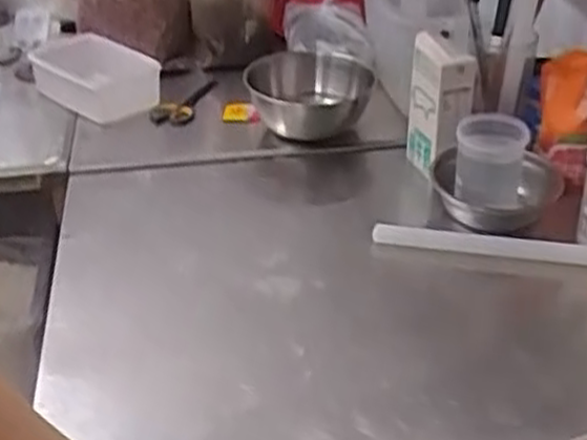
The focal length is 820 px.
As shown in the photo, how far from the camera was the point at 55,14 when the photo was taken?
5.585ft

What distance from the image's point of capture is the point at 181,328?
105.1cm

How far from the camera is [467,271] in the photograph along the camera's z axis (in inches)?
43.50

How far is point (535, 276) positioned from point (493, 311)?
2.96 inches

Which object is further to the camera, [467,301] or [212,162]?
[212,162]

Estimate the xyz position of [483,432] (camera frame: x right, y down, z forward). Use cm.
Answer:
(20.2, 22.6, 87.1)

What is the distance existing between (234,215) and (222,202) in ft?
0.156

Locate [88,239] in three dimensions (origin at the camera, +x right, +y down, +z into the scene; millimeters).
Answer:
(-301, 29, 1224)

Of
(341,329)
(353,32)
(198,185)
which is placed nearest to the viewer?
(341,329)

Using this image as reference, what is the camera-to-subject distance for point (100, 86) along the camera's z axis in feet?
5.067

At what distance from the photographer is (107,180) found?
1340mm

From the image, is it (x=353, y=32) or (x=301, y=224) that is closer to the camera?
(x=301, y=224)

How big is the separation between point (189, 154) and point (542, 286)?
0.670 meters

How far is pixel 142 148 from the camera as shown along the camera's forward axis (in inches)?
57.25

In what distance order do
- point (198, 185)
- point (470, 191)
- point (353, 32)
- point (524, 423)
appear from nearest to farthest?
1. point (524, 423)
2. point (470, 191)
3. point (198, 185)
4. point (353, 32)

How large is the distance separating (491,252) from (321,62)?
0.489 m

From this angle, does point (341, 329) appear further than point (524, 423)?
Yes

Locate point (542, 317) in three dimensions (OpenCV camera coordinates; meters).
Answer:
(0.323, 0.127, 1.060)

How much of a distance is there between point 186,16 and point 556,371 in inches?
38.41

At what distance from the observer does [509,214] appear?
1.147 metres

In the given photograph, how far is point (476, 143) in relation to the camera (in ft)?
3.783

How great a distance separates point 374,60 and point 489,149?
0.433 m

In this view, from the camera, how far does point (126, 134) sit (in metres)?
1.472
